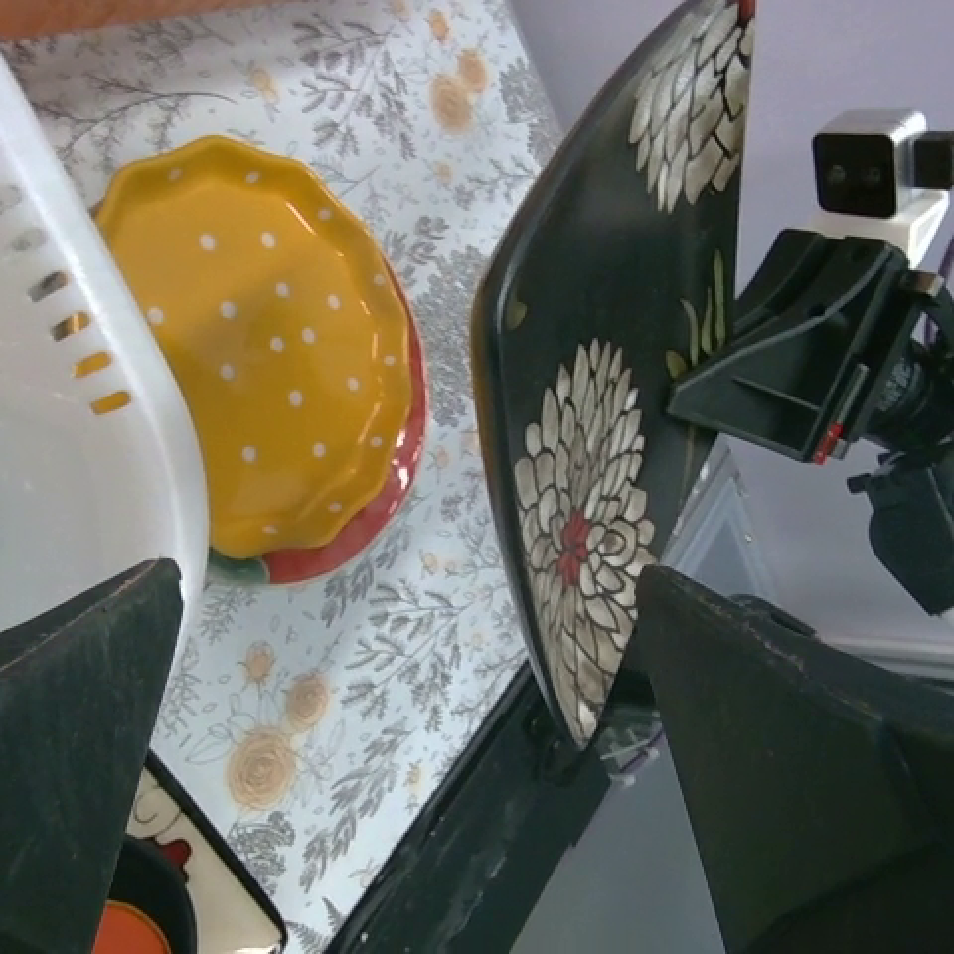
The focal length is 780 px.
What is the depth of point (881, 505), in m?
0.401
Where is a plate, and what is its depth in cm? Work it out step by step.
Pixel: (263, 289)
Endpoints: (207, 137), (343, 525)
Apparent span = sqrt((343 - 207)^2 + (525 - 137)^2) = 411 px
Actual span ≈ 19.4 cm
Distance = focal length * actual span / apparent span = 780 * 19.4 / 411 = 36.8 cm
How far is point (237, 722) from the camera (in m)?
0.396
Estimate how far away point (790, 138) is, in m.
0.570
